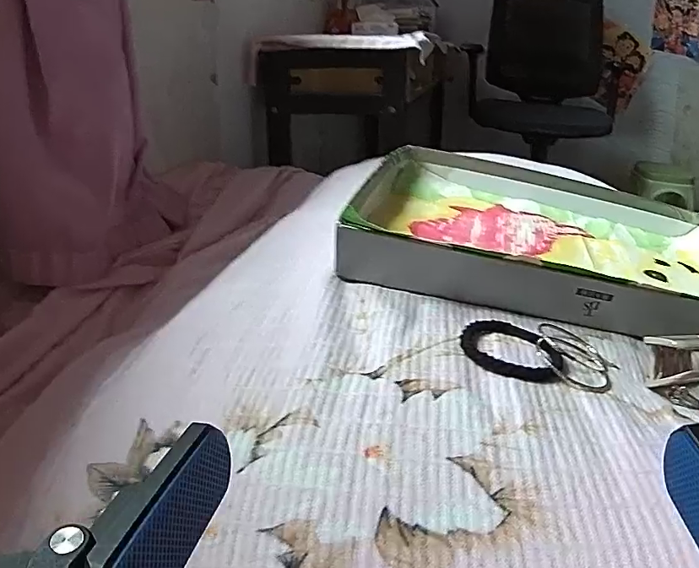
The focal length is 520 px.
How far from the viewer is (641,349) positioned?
0.286 meters

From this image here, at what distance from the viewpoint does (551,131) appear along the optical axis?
159.0cm

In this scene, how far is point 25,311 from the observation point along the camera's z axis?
54.7 cm

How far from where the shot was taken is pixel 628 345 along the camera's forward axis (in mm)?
289

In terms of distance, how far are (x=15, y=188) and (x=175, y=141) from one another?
46.8 centimetres

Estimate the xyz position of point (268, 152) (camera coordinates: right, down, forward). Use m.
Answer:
(-0.215, -0.335, 1.307)

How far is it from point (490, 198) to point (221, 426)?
377 millimetres

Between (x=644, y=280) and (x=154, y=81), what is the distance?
0.857 meters

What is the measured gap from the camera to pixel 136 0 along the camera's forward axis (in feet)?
2.455

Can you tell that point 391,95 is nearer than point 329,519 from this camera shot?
No

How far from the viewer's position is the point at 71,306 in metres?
0.572

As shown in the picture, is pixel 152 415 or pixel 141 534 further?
pixel 152 415

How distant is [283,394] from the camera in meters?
0.238

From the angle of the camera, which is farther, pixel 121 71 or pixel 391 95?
pixel 391 95

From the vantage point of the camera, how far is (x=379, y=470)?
0.194m

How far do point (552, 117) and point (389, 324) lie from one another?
1626 millimetres

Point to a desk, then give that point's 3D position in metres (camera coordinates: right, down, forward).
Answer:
(347, 88), at (-0.017, -0.466, 1.187)

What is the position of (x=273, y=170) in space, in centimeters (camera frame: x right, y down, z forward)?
(-15.4, -21.9, 100.2)

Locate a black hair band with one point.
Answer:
[509,354]

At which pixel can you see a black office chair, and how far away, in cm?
(545, 72), 181.6 cm

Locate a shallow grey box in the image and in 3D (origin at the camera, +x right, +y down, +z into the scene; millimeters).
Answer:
(566, 296), at (131, 8, 298)
